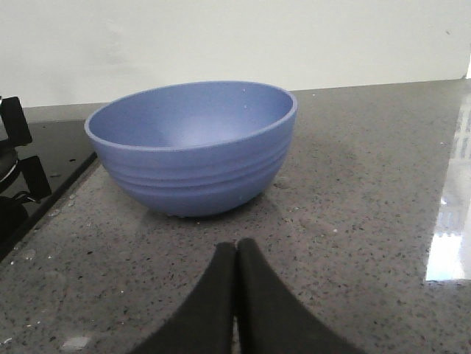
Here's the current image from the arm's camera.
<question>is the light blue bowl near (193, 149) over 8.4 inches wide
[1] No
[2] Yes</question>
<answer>[1] No</answer>
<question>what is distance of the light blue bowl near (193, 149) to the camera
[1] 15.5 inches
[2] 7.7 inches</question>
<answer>[2] 7.7 inches</answer>
